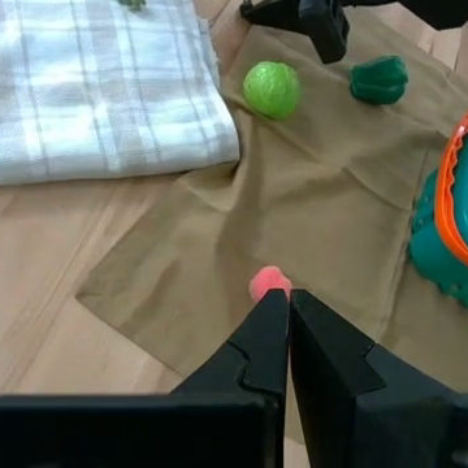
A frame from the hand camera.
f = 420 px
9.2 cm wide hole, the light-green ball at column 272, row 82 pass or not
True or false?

True.

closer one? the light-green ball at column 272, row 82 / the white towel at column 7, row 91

white towel

